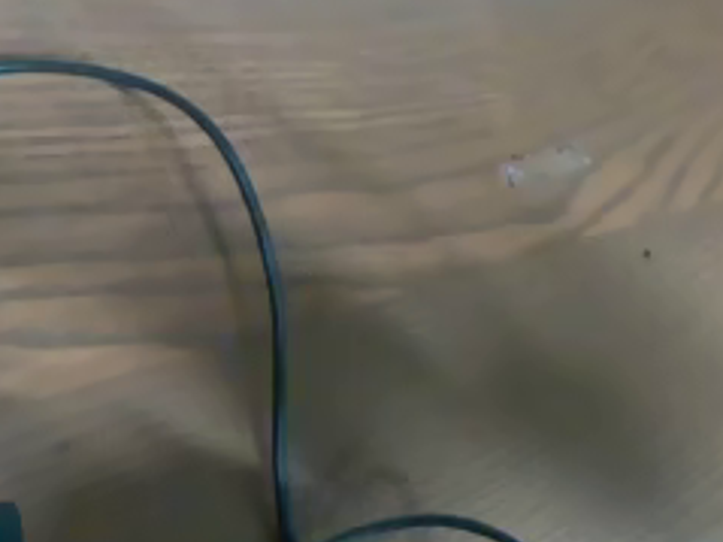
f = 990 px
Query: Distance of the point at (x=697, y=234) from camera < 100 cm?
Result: Yep
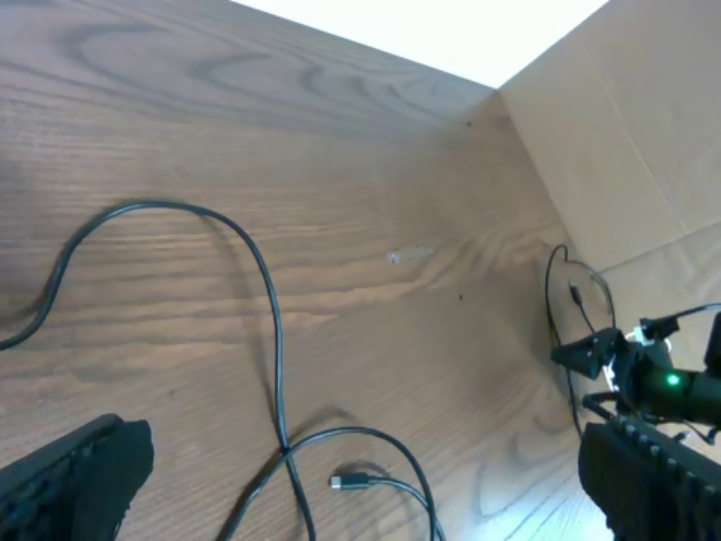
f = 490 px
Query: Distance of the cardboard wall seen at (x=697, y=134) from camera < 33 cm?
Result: Nope
